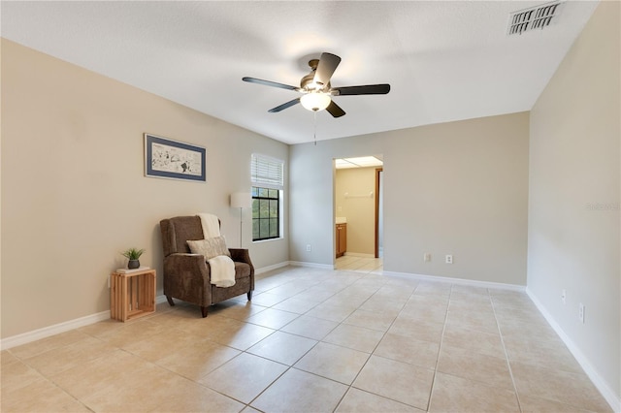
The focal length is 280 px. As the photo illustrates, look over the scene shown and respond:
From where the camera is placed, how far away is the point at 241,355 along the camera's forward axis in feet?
7.23

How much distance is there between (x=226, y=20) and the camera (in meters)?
2.05

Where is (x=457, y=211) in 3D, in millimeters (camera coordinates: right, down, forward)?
(2307, 84, 4344)

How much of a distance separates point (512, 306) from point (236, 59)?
4099 mm

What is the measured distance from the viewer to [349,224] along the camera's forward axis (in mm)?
7273

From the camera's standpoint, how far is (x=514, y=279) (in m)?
3.98

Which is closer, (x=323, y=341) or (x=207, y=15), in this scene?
(x=207, y=15)

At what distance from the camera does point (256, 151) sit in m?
5.02

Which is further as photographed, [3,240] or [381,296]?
[381,296]

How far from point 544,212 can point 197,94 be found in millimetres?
4246

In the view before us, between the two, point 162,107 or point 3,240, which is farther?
point 162,107

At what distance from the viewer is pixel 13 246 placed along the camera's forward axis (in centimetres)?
232

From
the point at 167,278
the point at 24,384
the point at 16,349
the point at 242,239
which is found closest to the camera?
the point at 24,384

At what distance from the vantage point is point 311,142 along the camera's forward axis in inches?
221

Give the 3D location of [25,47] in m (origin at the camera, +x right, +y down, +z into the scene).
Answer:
(-2.46, -1.37, 2.39)

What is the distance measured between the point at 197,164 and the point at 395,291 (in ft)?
11.0

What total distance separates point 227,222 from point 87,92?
2.36 m

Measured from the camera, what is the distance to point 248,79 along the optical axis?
2.34m

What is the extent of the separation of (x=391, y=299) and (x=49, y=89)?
14.0 feet

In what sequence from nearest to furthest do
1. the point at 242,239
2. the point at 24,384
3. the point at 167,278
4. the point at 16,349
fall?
the point at 24,384, the point at 16,349, the point at 167,278, the point at 242,239

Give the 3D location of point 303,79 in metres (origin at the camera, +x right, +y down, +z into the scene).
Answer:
(-0.07, -1.20, 2.60)

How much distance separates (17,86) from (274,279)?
3.70 meters

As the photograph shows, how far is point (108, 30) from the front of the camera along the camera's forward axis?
217cm
